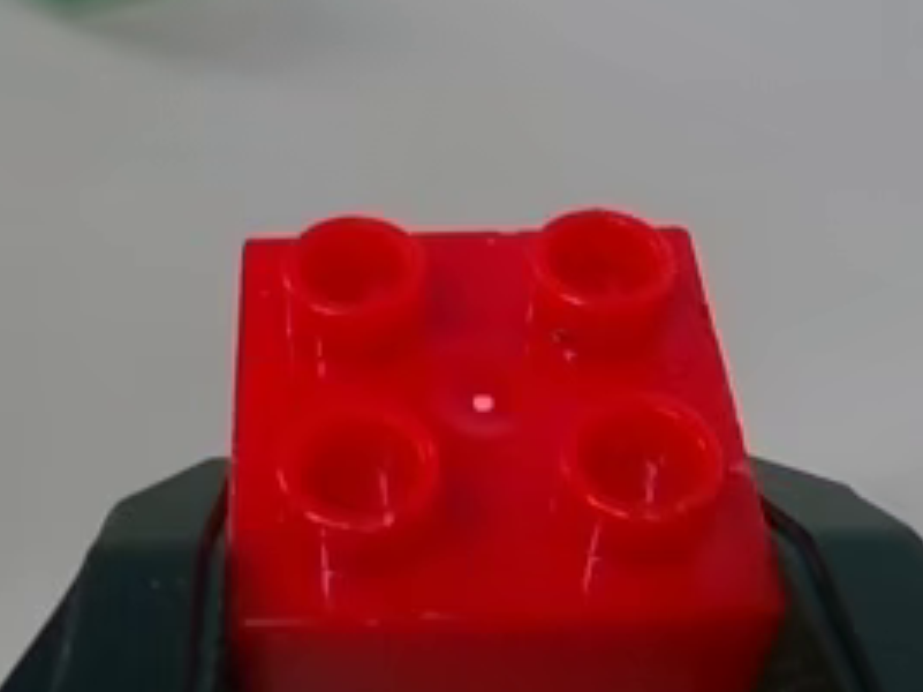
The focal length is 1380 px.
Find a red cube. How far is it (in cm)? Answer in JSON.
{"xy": [506, 583], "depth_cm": 7.3}
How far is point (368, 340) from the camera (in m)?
0.082
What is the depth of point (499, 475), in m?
0.078
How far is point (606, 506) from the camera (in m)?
0.072
